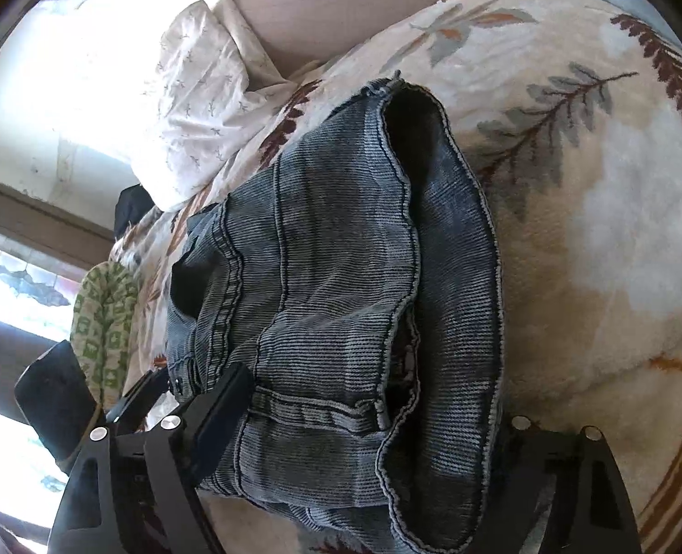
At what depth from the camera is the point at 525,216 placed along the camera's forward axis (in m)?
0.101

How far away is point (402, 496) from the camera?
2.65 inches

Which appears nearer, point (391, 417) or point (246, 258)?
point (391, 417)

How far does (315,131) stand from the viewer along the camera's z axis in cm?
11.7

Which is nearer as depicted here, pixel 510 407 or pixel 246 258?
pixel 510 407

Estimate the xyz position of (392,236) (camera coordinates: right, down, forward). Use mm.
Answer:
(21, -16, 110)

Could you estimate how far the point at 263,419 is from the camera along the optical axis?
0.093 metres

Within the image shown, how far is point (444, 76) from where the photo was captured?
157 millimetres

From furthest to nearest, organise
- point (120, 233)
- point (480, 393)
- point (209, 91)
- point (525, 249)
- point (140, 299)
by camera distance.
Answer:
1. point (120, 233)
2. point (140, 299)
3. point (209, 91)
4. point (525, 249)
5. point (480, 393)

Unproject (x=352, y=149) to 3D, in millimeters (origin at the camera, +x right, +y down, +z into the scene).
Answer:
(5, -53, 109)

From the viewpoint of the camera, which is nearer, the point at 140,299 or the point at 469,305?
the point at 469,305

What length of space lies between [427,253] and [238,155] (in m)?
0.370

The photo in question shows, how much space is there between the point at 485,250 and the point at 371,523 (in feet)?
0.333

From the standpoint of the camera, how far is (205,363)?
123 millimetres

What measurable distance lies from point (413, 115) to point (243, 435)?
142 millimetres

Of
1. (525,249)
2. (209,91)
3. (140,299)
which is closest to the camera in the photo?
(525,249)

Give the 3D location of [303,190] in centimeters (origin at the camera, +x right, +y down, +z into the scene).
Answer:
(-1.7, -3.9, 12.1)

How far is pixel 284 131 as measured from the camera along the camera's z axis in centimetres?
28.3

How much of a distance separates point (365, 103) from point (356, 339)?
92 mm

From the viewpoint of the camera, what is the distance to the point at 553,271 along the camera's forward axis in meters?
0.087

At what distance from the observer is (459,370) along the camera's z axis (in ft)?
0.262

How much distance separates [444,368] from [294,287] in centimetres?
7.5

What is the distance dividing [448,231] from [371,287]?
0.121 feet
